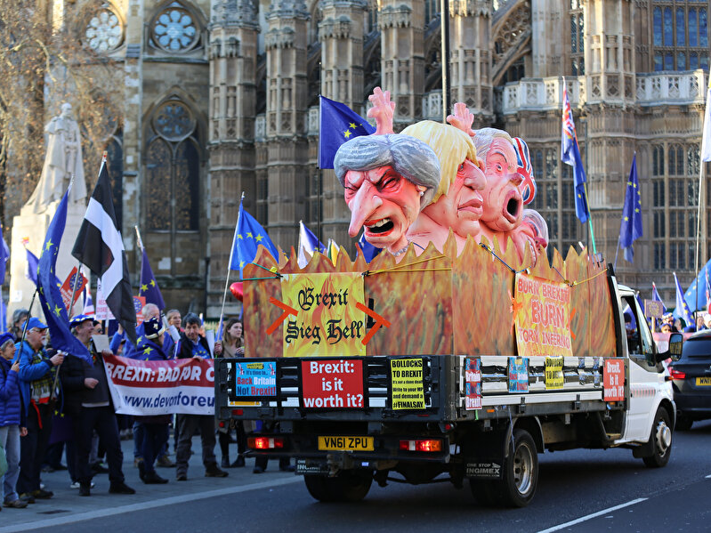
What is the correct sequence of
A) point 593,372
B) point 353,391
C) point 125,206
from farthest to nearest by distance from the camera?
point 125,206 → point 593,372 → point 353,391

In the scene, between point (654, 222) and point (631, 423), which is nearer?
point (631, 423)

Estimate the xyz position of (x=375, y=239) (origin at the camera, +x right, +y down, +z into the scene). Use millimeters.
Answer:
(193, -252, 10659)

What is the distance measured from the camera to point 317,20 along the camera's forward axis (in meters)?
41.3

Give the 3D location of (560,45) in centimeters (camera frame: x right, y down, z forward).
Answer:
(623, -672, 3444)

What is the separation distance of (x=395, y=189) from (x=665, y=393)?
465cm

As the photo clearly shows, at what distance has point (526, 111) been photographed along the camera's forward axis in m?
32.6

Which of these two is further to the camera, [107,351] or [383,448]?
[107,351]

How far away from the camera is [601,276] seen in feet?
38.9

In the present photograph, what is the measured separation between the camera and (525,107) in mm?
32612

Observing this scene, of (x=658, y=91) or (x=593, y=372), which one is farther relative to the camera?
(x=658, y=91)

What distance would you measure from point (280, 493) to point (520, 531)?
11.4 feet

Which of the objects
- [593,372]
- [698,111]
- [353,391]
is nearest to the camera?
[353,391]

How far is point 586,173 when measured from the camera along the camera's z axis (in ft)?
104

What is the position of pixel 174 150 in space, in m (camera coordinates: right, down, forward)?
(-6.44, -4.13, 40.19)

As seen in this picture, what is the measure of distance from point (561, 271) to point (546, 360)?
1.19 m

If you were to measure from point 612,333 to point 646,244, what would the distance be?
20.8 m

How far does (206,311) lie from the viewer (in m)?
39.1

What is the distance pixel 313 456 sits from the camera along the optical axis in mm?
9450

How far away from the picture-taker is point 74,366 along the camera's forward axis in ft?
36.8

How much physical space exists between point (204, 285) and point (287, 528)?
31200 mm

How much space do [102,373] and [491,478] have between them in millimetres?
4413

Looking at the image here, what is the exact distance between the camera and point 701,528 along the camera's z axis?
883 cm
